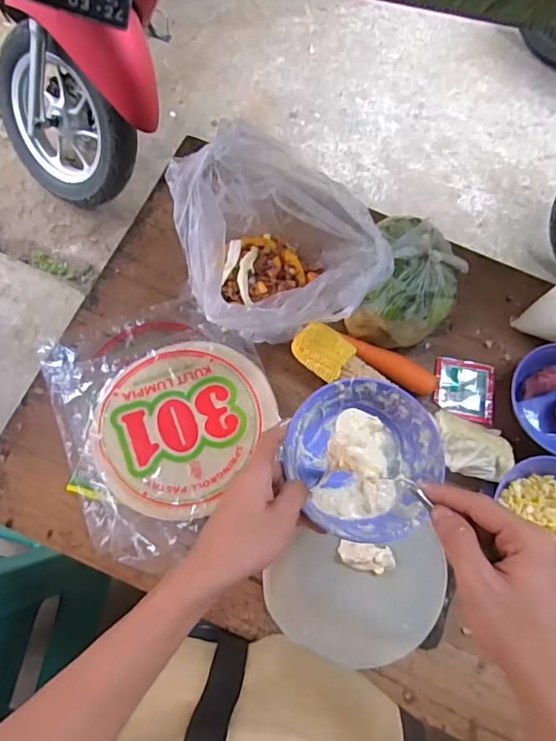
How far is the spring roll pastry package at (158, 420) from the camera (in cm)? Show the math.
Edges: (83, 336), (165, 570)
Physical size ≈ 30.0 cm
Size in pixels = √((165 - 83)² + (570 - 336)²) = 248 px
Focal length ≈ 510 px
Depth = focal length × physical size / size in pixels = 510 × 30.0 / 248 = 61.7 cm
